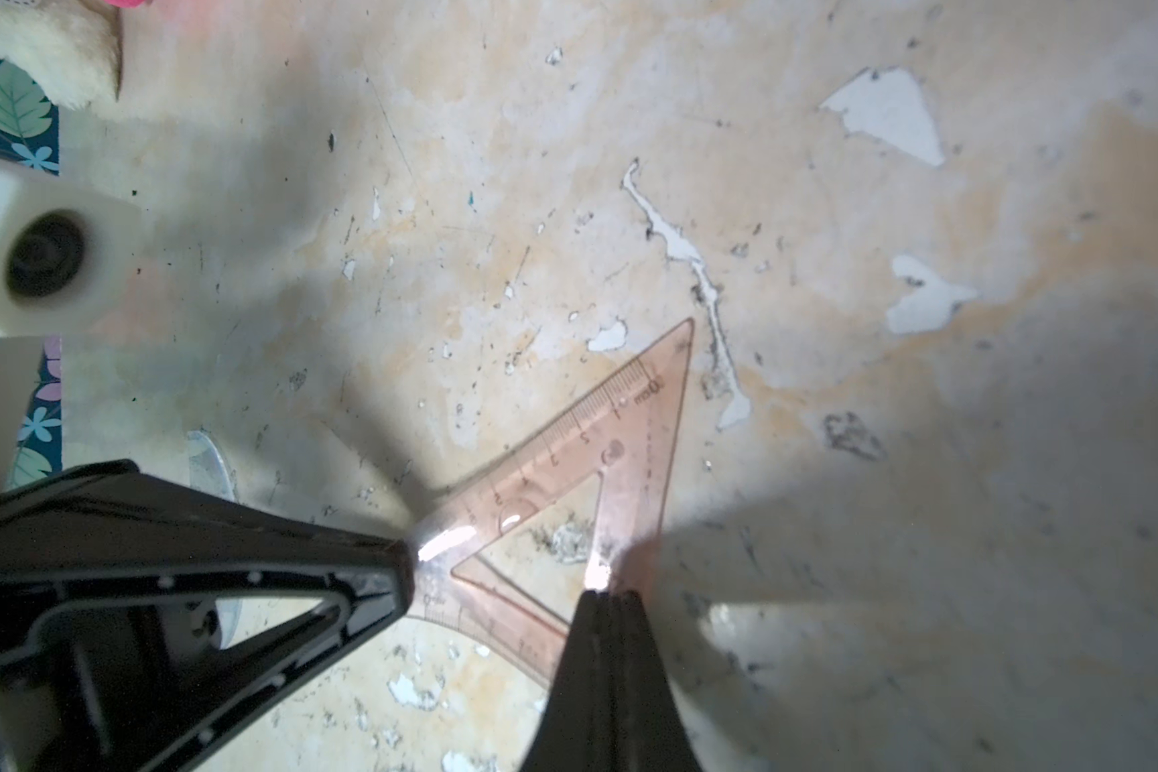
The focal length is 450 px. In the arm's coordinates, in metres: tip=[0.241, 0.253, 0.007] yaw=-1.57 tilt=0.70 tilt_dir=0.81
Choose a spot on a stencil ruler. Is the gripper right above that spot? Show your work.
Stencil ruler: pixel (610, 438)
Where the gripper would land: (616, 608)
Gap right in the picture ≈ -0.001 m
Gap up in the picture ≈ 0.035 m
Picture right, in the arm's axes = (cos(yaw), sin(yaw)) = (cos(-1.57), sin(-1.57)) = (0.001, -1.000)
Picture up, in the arm's axes = (-sin(yaw), cos(yaw)) = (1.000, 0.001)
Move = gap right × picture right + gap up × picture up = -0.001 × (0.001, -1.000) + 0.035 × (1.000, 0.001) = (0.035, 0.001) m
Goal = tip + move = (0.241, 0.253) + (0.035, 0.001) = (0.276, 0.254) m
Distance to move = √(0.035² + 0.001²) = 0.035 m
Lined up (within 0.02 m)? 0.035 ≥ 0.02, so no
